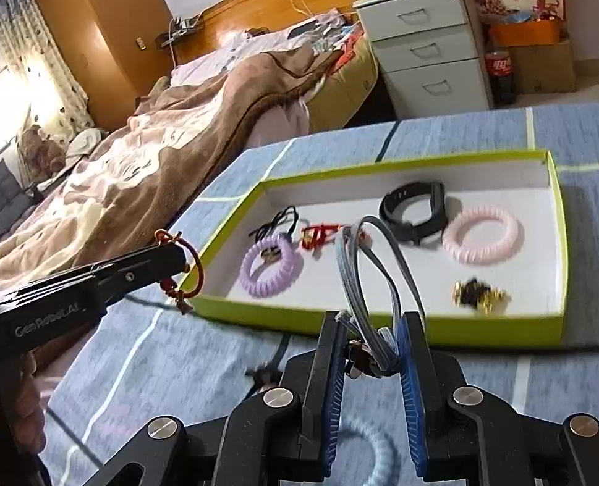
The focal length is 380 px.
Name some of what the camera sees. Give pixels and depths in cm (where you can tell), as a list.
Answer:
- pale blue coil tie [359,469]
- grey-blue looped hair tie [371,272]
- lime-green tray [561,246]: 17.9 cm

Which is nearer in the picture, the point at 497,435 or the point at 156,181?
the point at 497,435

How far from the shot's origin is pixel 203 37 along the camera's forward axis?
206.8 centimetres

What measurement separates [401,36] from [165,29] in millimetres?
1749

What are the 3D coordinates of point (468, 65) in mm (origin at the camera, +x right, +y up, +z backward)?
(582, 637, -1152)

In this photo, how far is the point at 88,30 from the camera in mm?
1875

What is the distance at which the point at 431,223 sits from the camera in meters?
0.254

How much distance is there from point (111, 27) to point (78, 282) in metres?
2.422

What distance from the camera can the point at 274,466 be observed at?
65mm

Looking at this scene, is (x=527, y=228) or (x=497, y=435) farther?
(x=527, y=228)

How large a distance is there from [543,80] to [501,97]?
0.208 meters

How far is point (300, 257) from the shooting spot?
12.44 inches

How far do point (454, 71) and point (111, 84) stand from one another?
2069mm

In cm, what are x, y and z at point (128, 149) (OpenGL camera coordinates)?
(-72.1, 37.3, -143.7)

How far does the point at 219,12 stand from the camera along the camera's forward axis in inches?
74.67

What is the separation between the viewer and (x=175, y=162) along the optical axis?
0.866m

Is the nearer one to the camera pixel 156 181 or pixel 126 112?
pixel 156 181

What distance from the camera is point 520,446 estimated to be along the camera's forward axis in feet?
0.176
